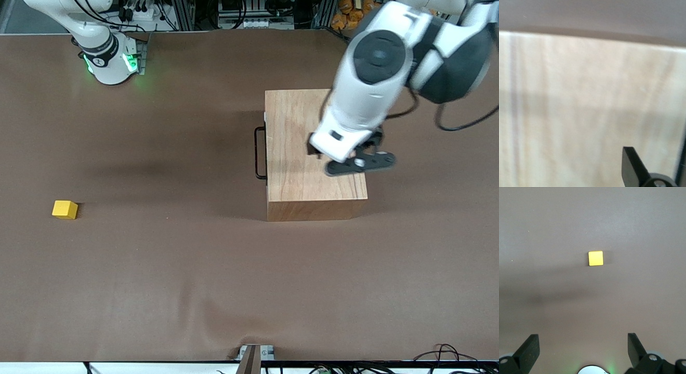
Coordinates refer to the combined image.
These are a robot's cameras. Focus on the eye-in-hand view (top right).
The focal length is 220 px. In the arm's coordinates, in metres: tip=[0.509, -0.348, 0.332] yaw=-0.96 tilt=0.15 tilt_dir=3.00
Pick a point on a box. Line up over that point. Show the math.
Box: at (597, 101)
Spot straight below the gripper: (573, 102)
Gap right in the image: about 0.031 m
Gap up in the image: about 0.003 m
Image right, in the arm's axes = (cos(yaw), sin(yaw)) = (cos(-0.96), sin(-0.96)) = (0.574, -0.819)
Image up, in the arm's axes = (-sin(yaw), cos(yaw)) = (0.819, 0.574)
Move = gap right * image right + gap up * image up = 0.031 * (0.574, -0.819) + 0.003 * (0.819, 0.574) = (0.020, -0.024) m
New position = tip + move = (0.509, -0.348) + (0.020, -0.024) = (0.529, -0.372) m
Distance to move = sqrt(0.020^2 + (-0.024)^2) = 0.031 m
Lined up before the move (within 0.02 m)? 0.031 >= 0.02, so no
